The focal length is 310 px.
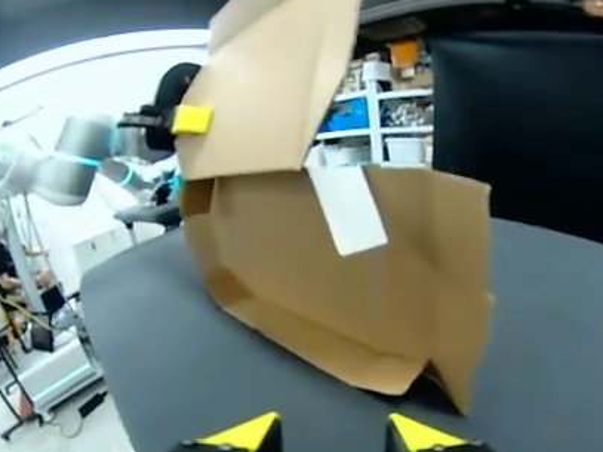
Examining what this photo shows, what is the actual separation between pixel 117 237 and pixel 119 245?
0.068 m

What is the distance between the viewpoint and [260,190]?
0.855ft

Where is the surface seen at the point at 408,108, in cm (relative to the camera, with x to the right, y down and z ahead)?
(97.4, -117.4, 273.0)

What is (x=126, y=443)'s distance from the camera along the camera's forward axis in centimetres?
90.9

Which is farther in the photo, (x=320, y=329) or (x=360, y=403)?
(x=320, y=329)

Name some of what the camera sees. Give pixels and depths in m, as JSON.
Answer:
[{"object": "white label", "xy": [347, 208], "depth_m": 0.158}, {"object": "box", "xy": [340, 274], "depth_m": 0.220}]

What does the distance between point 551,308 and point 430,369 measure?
17.6cm

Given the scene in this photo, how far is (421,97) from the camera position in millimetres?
2609

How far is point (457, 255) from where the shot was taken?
0.439ft

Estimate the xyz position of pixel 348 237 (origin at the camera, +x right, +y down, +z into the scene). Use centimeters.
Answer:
(2.3, 0.6, 15.3)

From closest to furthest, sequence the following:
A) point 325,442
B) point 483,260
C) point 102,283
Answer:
point 483,260 → point 325,442 → point 102,283

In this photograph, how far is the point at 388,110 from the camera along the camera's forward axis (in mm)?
2903

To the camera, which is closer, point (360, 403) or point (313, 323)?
point (360, 403)

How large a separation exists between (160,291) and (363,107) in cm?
304.4

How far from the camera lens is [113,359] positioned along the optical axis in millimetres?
258

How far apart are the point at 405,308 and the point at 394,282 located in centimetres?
1.9

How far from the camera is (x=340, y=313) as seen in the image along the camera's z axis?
0.777 feet

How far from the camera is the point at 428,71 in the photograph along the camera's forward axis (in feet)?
7.677
